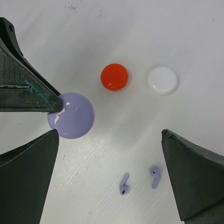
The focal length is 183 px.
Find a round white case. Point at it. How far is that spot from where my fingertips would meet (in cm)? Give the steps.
Where the fingertips would meet: at (109, 133), depth ≈ 14.9 cm
Round white case: at (162, 80), depth ≈ 29.4 cm
Forward = object depth - fingertip depth = 29.4 - 14.9 = 14.5 cm
Right of the fingertips ≈ 8.4 cm
Down from the fingertips ≈ -6.9 cm
Total distance = √(forward² + right² + down²) = √(14.5² + 8.4² + (-6.9)²) = 18.1 cm
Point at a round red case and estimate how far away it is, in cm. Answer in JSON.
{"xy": [114, 77], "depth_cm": 31.4}
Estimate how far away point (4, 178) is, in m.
0.075
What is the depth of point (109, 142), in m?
0.313
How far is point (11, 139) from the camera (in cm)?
35.4
